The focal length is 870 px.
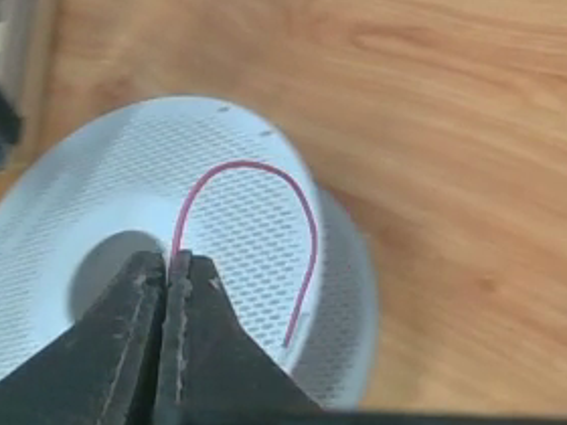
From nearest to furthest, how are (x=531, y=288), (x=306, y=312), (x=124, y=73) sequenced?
(x=306, y=312), (x=531, y=288), (x=124, y=73)

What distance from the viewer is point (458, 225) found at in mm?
405

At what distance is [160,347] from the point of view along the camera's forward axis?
101mm

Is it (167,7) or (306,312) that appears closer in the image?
(306,312)

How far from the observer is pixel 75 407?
0.081 m

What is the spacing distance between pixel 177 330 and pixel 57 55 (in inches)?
20.64

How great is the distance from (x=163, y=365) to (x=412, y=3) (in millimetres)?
413

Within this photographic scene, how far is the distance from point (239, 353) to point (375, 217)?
33.1cm

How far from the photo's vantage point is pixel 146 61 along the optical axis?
1.801 ft

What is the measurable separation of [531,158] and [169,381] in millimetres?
342

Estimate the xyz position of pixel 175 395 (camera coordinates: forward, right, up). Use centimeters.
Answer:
(8.5, -1.1, -1.8)

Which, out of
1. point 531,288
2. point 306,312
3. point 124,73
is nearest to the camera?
point 306,312

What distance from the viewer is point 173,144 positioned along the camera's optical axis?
41.1cm

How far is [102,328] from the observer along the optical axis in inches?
4.13

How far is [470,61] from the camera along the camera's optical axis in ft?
1.457

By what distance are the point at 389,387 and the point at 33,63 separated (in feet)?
1.109

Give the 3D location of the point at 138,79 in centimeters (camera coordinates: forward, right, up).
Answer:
(54.5, -9.3, 8.5)

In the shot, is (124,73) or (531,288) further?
(124,73)

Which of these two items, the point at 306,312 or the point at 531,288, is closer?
the point at 306,312

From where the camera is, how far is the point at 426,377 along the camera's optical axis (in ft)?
1.248

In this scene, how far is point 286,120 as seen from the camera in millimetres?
478

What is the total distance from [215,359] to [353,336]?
0.278m

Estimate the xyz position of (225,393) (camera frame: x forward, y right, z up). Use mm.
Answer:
(86, -6, -18)
